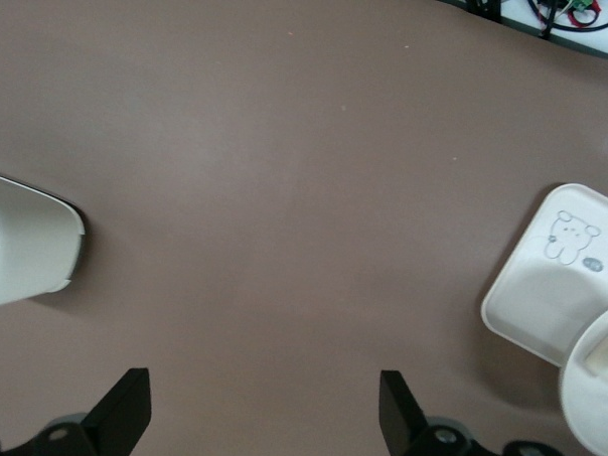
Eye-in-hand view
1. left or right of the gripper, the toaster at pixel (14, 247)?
left
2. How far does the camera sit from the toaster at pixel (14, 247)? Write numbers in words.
seventeen inches
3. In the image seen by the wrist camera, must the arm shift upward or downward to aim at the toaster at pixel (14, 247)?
up
